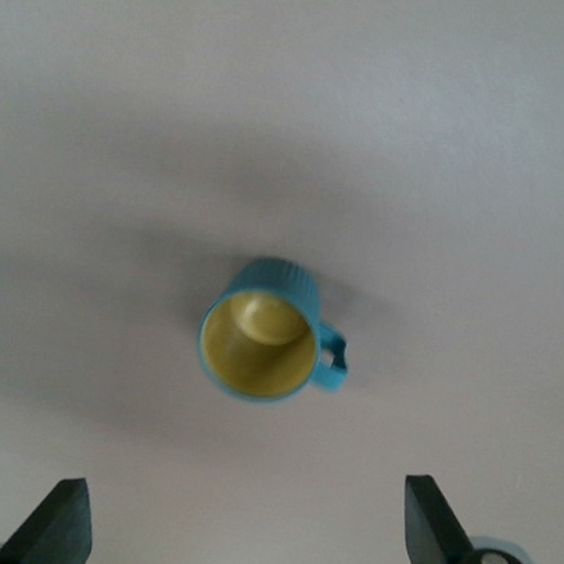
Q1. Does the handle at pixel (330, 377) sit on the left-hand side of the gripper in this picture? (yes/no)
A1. No

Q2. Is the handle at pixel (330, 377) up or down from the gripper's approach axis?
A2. down

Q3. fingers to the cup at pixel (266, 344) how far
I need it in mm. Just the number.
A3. 291

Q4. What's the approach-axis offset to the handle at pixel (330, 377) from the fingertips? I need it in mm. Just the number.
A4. 213

